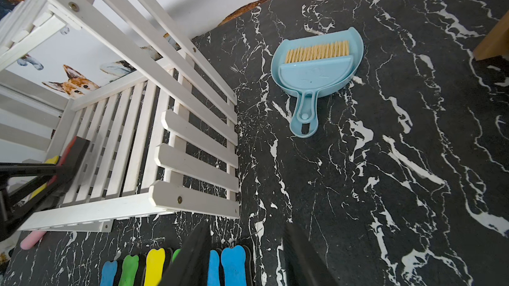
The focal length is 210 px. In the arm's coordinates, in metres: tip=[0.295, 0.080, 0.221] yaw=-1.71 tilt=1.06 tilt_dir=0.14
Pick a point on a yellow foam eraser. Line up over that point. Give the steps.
Yellow foam eraser: pixel (155, 258)
Spot straight below the gripper: (322, 243)
Gap right in the picture ≈ -0.254 m
Gap up in the picture ≈ -0.020 m
Picture right, in the arm's axes = (cos(yaw), sin(yaw)) = (cos(-1.71), sin(-1.71)) = (-0.139, -0.990)
Picture up, in the arm's axes = (-sin(yaw), cos(yaw)) = (0.990, -0.139)
Move = gap right × picture right + gap up × picture up = -0.254 × (-0.139, -0.990) + (-0.020) × (0.990, -0.139) = (0.016, 0.254) m
Goal = tip + move = (0.295, 0.080) + (0.016, 0.254) = (0.311, 0.334) m
Distance to move = √(0.016² + 0.254²) = 0.255 m
Lined up before the move (within 0.02 m)? 0.255 ≥ 0.02, so no
